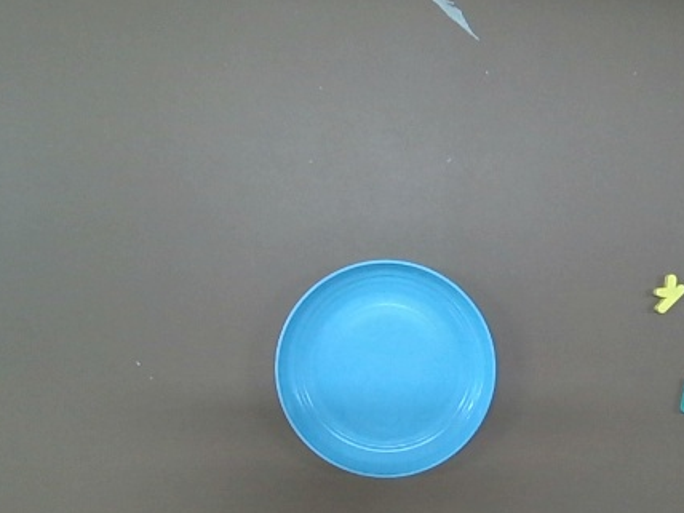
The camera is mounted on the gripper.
The physical width of the blue plate near (385, 347) comes out to 19 cm.
